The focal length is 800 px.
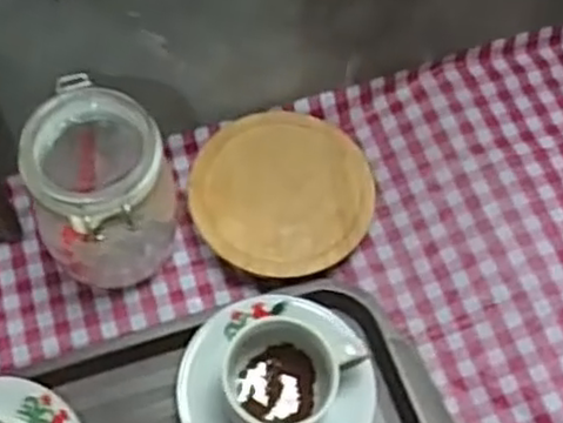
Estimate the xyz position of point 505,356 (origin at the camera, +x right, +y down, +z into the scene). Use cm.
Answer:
(17.3, 11.2, 63.3)

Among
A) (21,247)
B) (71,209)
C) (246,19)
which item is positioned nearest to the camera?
(71,209)

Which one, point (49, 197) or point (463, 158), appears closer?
point (49, 197)

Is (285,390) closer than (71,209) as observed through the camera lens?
No

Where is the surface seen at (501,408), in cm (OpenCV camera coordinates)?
(16.6, 14.9, 62.2)

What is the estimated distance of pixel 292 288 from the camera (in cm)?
65.7

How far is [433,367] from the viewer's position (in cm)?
64.5

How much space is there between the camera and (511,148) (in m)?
0.695

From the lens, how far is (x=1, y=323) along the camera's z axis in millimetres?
645

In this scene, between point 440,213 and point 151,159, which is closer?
point 151,159

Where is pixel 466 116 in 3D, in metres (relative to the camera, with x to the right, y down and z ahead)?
(0.162, -0.083, 0.713)

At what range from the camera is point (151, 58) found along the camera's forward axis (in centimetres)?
59.5

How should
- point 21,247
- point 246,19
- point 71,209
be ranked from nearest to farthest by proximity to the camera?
point 71,209 < point 246,19 < point 21,247

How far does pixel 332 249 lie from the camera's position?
25.75 inches

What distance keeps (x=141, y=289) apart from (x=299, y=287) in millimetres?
131

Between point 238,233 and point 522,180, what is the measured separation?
242mm

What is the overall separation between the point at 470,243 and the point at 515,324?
7.5cm

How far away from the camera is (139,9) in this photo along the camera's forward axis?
0.563 meters

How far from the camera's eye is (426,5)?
2.120ft

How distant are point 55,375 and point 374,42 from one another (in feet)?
1.226

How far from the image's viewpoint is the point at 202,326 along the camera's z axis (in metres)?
0.633

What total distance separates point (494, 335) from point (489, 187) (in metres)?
0.125

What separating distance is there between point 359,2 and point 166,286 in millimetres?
277
